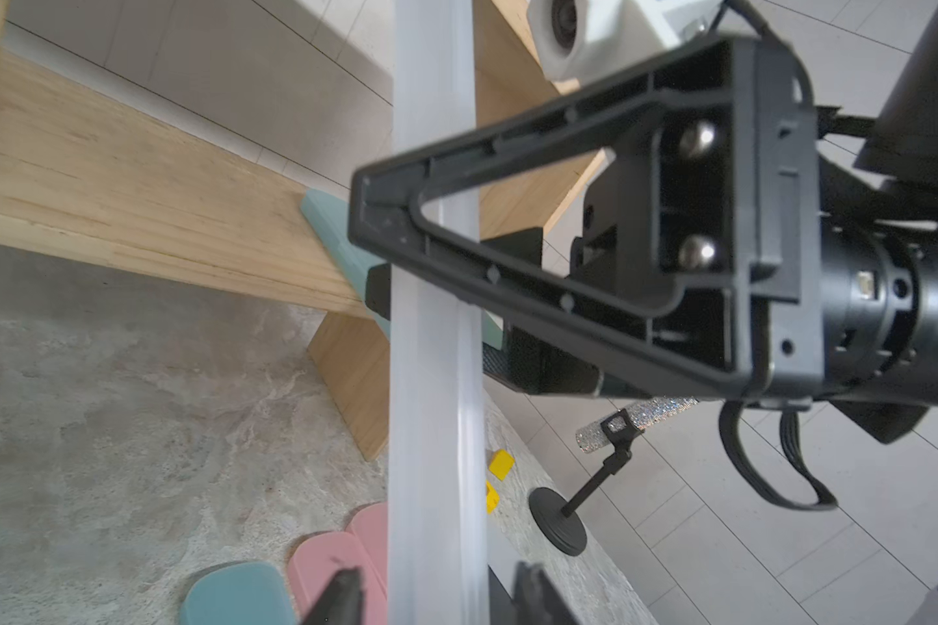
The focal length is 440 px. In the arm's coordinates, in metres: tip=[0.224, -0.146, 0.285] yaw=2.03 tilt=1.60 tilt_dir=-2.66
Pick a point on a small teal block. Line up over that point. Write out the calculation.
Small teal block: at (236, 614)
Where the gripper would land: (442, 581)
Offset right in the picture ≈ 0.002 m
Offset up in the picture ≈ 0.150 m, after correcting for the viewing angle (in raw pixels, the point is below the landing spot)
Picture right, in the arm's axes = (cos(yaw), sin(yaw)) = (cos(2.03), sin(2.03)) = (-0.443, 0.896)
Picture up, in the arm's axes = (-sin(yaw), cos(yaw)) = (-0.896, -0.443)
Move = offset right × picture right + offset up × picture up = 0.002 × (-0.443, 0.896) + 0.150 × (-0.896, -0.443) = (-0.135, -0.065) m
Goal = tip + move = (0.224, -0.146) + (-0.135, -0.065) = (0.089, -0.211) m
Distance to move = √((-0.135)² + (-0.065)²) = 0.150 m
Already lined up (within 0.02 m)? 0.150 ≥ 0.02, so no
